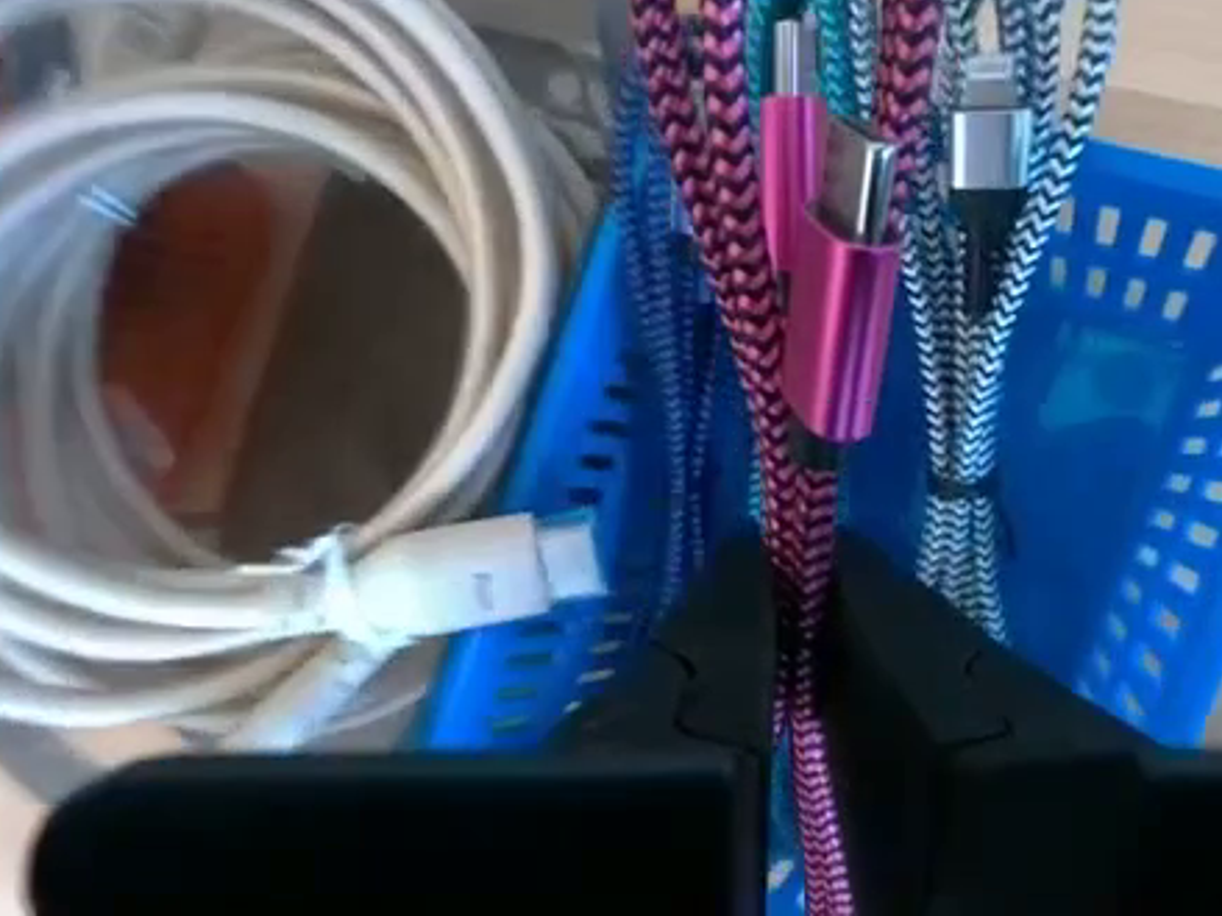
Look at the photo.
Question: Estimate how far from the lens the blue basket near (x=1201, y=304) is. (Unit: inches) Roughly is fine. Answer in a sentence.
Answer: The camera is separated from the blue basket near (x=1201, y=304) by 6 inches.

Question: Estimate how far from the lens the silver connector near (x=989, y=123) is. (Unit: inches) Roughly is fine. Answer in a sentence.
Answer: The camera is separated from the silver connector near (x=989, y=123) by 4 inches.

